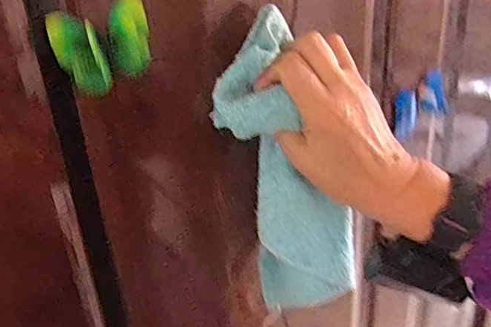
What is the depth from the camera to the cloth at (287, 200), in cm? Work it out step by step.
Edges: (260, 8), (343, 294)
Real size parallel to the image plane: about 22.9 cm
Size in the image = sqrt((343 - 260)^2 + (294 - 8)^2) = 298 px
Focal length: about 470 px
Depth = focal length * real size / size in the image = 470 * 22.9 / 298 = 36.1 cm
